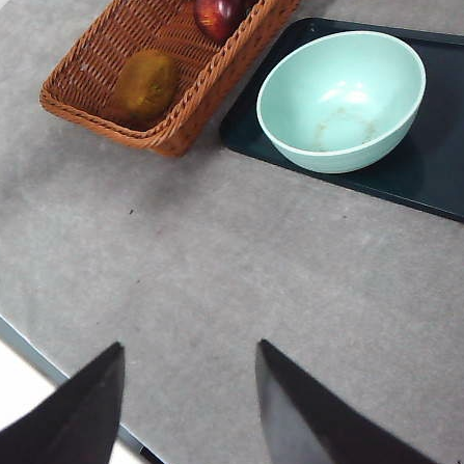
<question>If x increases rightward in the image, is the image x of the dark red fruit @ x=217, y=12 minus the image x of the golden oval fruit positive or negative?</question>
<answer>positive</answer>
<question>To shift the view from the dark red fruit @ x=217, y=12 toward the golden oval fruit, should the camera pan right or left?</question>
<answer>left</answer>
